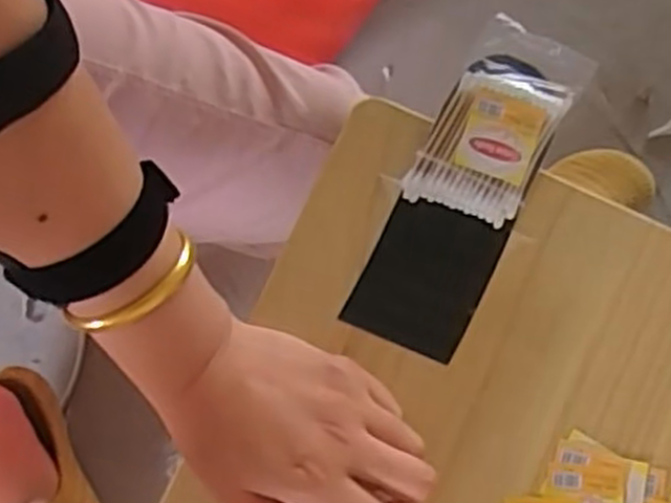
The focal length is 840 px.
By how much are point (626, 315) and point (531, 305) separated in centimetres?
5.1

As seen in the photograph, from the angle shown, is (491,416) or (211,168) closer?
(491,416)

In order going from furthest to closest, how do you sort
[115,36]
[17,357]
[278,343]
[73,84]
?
1. [17,357]
2. [115,36]
3. [278,343]
4. [73,84]

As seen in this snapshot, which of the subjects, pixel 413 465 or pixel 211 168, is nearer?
pixel 413 465

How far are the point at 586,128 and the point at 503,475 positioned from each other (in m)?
0.631

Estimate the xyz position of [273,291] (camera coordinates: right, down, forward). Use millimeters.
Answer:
(-32, 21, 437)

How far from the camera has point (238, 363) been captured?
0.404m

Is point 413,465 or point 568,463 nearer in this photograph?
point 413,465

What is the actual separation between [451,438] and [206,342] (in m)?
0.139

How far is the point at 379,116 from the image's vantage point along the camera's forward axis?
46.8 centimetres

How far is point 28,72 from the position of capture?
0.302 meters

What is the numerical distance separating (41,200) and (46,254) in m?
0.029

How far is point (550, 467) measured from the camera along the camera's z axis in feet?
1.406

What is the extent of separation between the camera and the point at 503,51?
18.05 inches

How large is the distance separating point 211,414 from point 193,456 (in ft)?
0.082

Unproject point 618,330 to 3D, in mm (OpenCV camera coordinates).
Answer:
(150, 42, 442)

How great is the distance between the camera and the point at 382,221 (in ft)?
1.501

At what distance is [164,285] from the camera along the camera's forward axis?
0.372m

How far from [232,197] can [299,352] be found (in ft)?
0.462

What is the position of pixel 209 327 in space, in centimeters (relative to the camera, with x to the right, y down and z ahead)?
(-5.9, 3.6, 39.4)

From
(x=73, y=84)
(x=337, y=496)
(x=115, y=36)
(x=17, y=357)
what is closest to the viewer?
(x=73, y=84)

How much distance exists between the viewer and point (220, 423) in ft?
1.287

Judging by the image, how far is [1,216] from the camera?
329 millimetres
